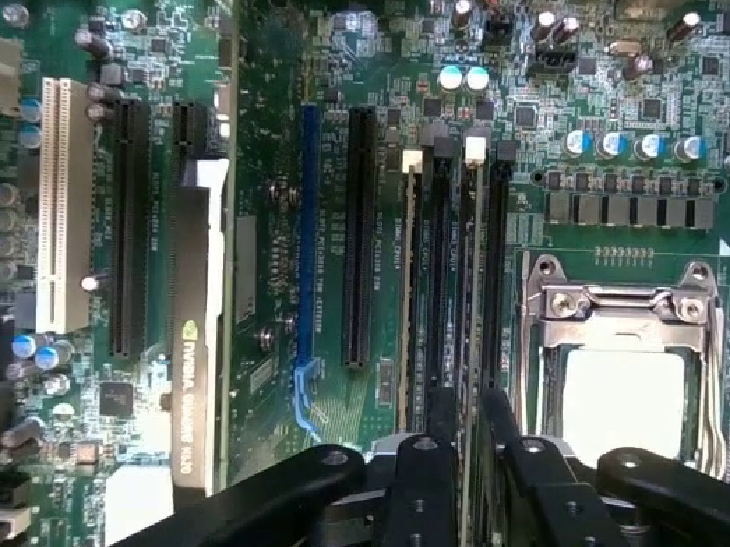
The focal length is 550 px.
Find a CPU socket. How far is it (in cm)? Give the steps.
Position in the image: (623, 385)
Endpoints: (540, 361), (720, 370)
Span in the image = sqrt((720 - 540)**2 + (370 - 361)**2) = 180 px
Actual span ~ 6.5 cm
Distance = focal length * actual span / span in the image = 550 * 6.5 / 180 = 19.9 cm
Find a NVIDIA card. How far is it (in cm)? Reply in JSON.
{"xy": [198, 355], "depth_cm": 12.9}
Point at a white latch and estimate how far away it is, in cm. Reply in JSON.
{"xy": [473, 147], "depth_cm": 17.9}
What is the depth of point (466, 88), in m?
0.193
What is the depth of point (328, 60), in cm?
19.6
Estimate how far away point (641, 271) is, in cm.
19.8
